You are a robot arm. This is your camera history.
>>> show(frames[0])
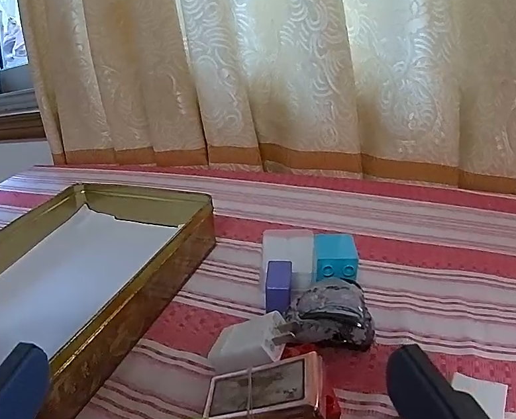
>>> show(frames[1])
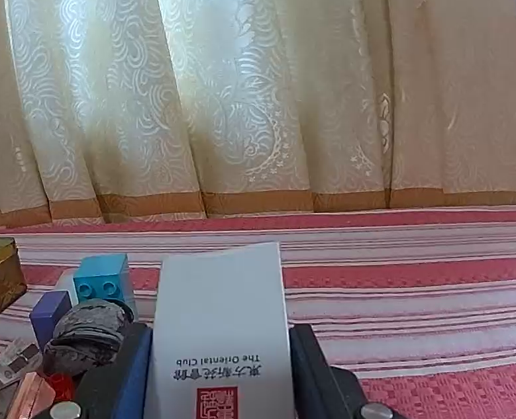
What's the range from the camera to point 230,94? 20.5 inches
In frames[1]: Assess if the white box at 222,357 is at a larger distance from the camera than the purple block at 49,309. No
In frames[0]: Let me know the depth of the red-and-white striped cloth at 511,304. 12.7 inches
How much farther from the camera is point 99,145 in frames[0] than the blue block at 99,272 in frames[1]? 18.2 inches
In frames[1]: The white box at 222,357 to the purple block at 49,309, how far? 7.5 inches
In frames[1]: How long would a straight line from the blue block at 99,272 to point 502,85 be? 22.4 inches
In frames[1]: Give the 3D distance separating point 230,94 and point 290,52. 3.9 inches
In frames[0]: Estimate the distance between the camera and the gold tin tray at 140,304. 11.8 inches
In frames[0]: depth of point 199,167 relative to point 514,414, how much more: 18.0 inches
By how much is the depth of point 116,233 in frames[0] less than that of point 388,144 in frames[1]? 3.5 inches
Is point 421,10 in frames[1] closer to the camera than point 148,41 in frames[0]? Yes
